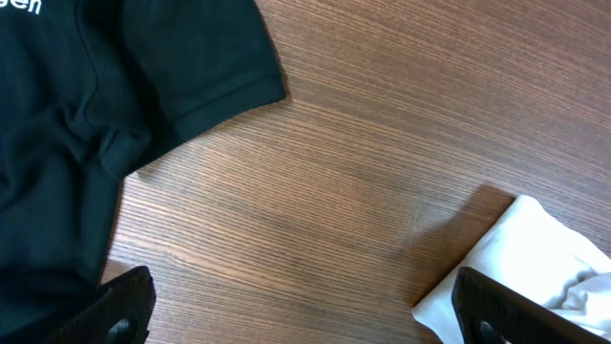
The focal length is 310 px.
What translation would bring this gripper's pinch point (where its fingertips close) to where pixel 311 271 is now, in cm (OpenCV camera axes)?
(0.5, 3.9, 13.2)

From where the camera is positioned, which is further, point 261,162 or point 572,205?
point 572,205

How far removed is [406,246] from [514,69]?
158mm

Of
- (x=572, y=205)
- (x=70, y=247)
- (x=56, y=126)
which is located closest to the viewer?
(x=56, y=126)

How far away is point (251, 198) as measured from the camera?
0.22 m

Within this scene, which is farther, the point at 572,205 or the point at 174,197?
the point at 572,205

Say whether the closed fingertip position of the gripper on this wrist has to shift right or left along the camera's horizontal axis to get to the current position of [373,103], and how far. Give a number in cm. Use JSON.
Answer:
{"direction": "right", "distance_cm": 4.9}

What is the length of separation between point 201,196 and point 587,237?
1.030 feet

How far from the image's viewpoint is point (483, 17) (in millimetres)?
226

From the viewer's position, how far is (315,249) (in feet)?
0.74

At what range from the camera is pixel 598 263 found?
0.26 metres

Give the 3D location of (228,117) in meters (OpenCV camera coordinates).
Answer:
(-0.050, -0.036, 0.200)

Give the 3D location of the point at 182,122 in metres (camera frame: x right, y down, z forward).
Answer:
(-0.080, -0.032, 0.199)

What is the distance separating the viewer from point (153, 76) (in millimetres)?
195

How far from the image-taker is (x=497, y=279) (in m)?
0.24

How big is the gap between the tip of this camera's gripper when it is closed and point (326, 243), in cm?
13.4

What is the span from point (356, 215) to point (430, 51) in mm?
131

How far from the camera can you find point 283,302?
227 millimetres

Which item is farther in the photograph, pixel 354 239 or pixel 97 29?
pixel 354 239

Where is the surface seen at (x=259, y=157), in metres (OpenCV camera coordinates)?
(-0.032, -0.011, 0.214)

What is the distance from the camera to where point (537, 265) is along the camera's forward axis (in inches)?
9.52

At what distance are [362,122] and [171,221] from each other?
149 millimetres

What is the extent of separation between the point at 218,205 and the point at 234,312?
0.260ft

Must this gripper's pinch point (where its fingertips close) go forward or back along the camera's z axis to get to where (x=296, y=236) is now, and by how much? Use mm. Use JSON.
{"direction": "forward", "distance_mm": 128}

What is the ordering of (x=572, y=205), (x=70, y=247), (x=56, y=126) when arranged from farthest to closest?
(x=572, y=205) → (x=70, y=247) → (x=56, y=126)

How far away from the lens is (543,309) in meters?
0.07
